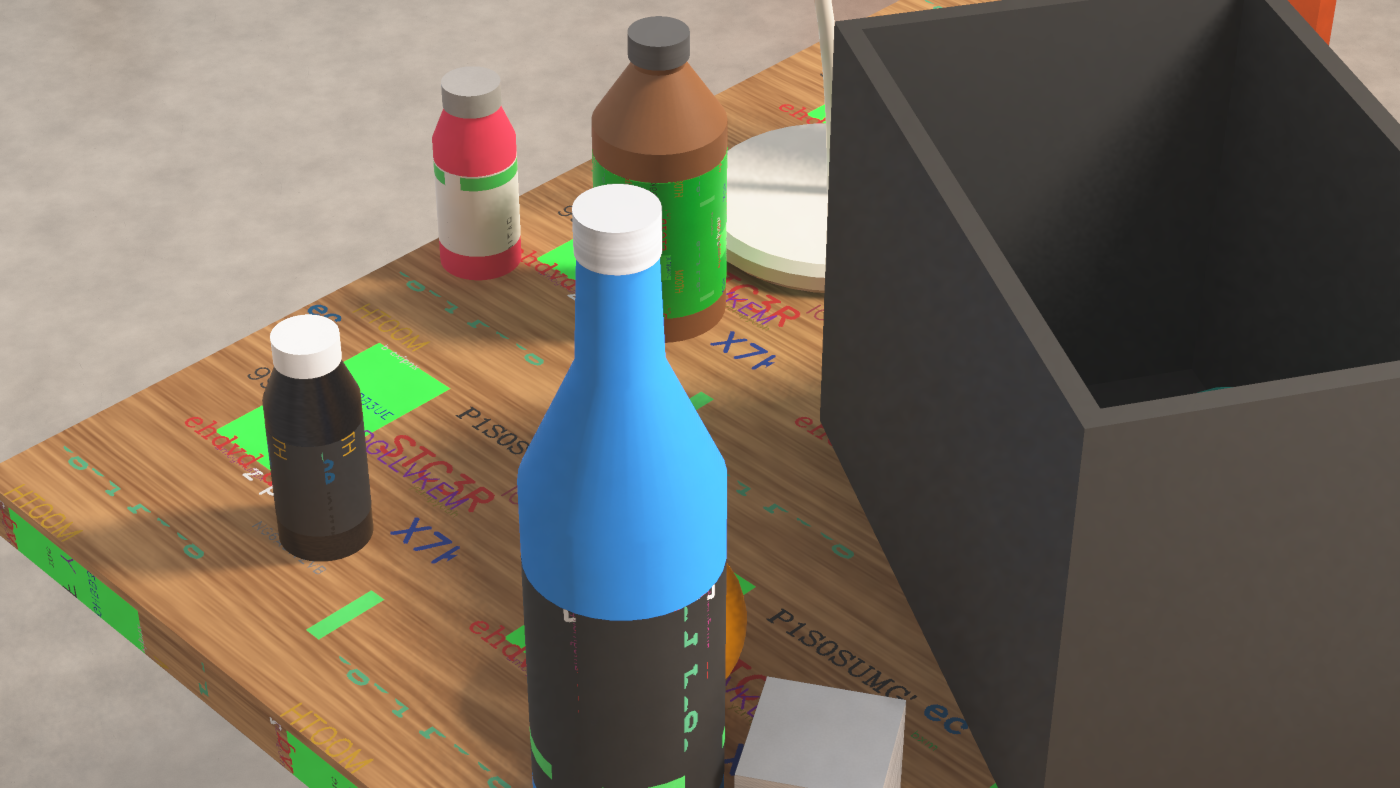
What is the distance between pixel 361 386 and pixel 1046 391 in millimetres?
458

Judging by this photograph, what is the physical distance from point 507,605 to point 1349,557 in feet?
1.243

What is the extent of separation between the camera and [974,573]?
1.070m

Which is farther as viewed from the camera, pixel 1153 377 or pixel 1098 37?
pixel 1153 377

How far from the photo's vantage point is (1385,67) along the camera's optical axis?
303.8cm

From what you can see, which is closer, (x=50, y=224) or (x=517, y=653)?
(x=517, y=653)

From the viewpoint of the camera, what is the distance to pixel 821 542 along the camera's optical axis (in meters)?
1.208

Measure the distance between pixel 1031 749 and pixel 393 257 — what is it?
1.771m

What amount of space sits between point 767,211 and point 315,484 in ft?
1.105

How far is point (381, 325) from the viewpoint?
134.4cm

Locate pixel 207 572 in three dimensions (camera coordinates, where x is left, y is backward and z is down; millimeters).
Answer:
(223, -1191, 81)

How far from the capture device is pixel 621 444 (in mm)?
911

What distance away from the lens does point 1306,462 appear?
3.133ft

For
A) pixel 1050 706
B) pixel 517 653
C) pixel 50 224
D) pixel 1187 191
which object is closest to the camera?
pixel 1050 706

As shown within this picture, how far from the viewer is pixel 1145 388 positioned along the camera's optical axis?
1.298 meters

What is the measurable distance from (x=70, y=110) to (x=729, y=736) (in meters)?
2.037

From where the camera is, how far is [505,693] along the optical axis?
112.8cm

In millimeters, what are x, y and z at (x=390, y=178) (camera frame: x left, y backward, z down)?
(335, -2844, -233)

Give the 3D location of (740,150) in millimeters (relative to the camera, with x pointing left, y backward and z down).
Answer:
(-22, -1446, -134)

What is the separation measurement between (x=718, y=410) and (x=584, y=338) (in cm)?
39.1

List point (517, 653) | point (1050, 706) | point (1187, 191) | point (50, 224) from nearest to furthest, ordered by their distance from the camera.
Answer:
point (1050, 706), point (517, 653), point (1187, 191), point (50, 224)

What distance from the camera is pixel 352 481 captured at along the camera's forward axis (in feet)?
3.867
